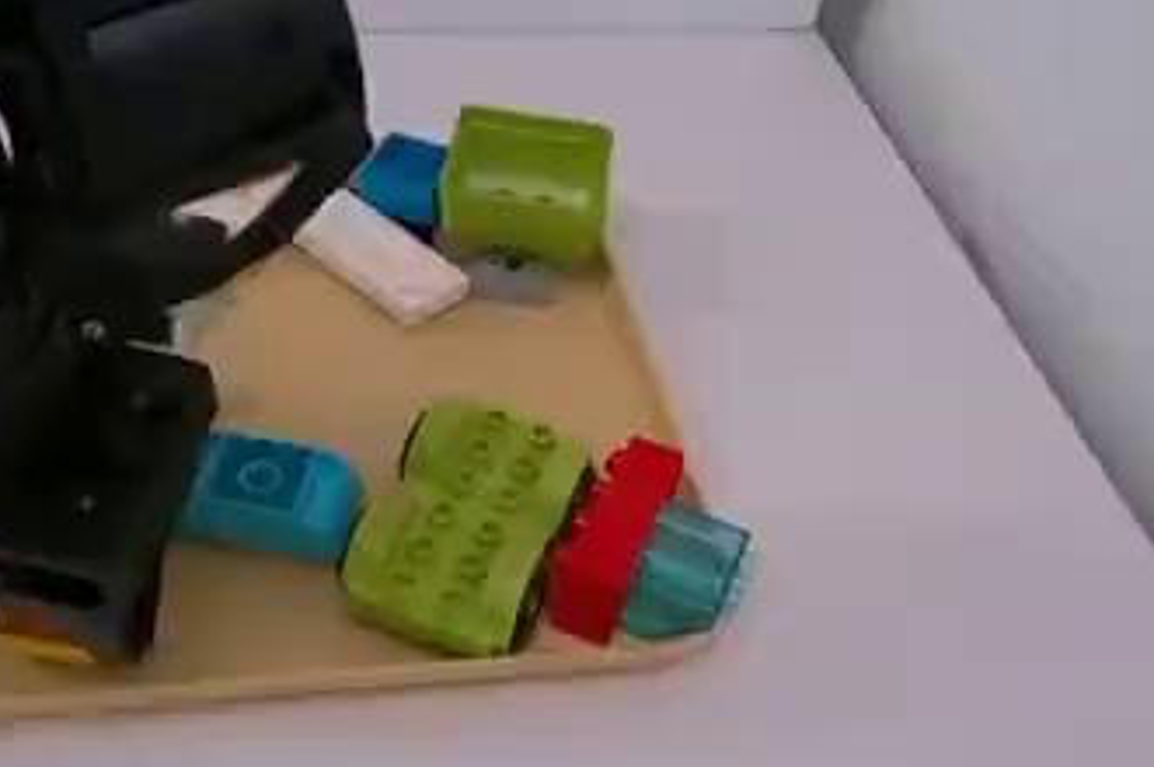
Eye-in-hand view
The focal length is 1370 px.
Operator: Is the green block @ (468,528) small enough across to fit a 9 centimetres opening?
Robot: Yep.
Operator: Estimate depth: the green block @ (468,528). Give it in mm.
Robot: Somewhere near 436 millimetres.
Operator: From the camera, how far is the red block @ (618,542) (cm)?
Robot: Its depth is about 42.4 centimetres.
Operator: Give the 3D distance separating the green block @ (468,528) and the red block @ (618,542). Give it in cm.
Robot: Straight line: 4.8 centimetres.
